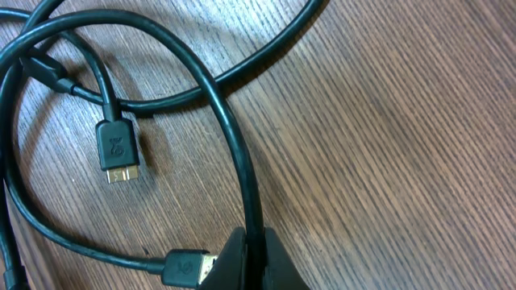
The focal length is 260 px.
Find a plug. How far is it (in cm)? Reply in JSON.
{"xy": [115, 131], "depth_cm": 11.4}
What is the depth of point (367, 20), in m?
0.113
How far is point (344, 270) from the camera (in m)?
0.112
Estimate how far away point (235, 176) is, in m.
0.119
